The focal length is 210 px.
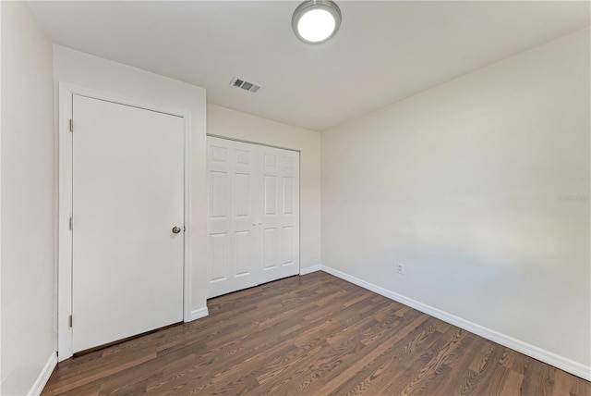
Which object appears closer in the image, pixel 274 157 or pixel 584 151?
pixel 584 151

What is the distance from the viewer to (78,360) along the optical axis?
5.28ft

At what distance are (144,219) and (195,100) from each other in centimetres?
125

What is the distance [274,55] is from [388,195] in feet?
6.40

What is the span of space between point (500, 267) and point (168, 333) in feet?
9.69

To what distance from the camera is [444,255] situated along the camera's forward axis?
7.07 ft

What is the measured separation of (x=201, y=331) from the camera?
1.97 metres

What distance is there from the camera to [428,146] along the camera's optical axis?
226 centimetres

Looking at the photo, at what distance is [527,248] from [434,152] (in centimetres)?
109

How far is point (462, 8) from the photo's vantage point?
1.30 meters

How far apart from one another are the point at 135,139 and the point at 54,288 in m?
1.26

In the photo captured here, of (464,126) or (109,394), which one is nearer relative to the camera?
(109,394)

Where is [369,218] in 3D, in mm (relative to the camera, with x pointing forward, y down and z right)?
(2857, 276, 989)

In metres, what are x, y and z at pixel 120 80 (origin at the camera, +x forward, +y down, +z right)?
(1.81, -0.99, -1.48)

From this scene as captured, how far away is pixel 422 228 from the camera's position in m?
2.33

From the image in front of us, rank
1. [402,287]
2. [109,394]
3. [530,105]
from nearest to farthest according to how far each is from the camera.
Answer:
[109,394]
[530,105]
[402,287]

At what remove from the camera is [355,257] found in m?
3.04

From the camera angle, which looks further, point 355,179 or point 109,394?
point 355,179

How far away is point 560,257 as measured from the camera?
1.56 m

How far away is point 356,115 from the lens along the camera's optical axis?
9.61 feet

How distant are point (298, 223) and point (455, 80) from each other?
2535 millimetres

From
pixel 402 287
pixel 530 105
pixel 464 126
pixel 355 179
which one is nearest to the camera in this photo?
pixel 530 105

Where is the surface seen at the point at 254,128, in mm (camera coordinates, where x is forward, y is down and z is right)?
(2900, -941, -555)
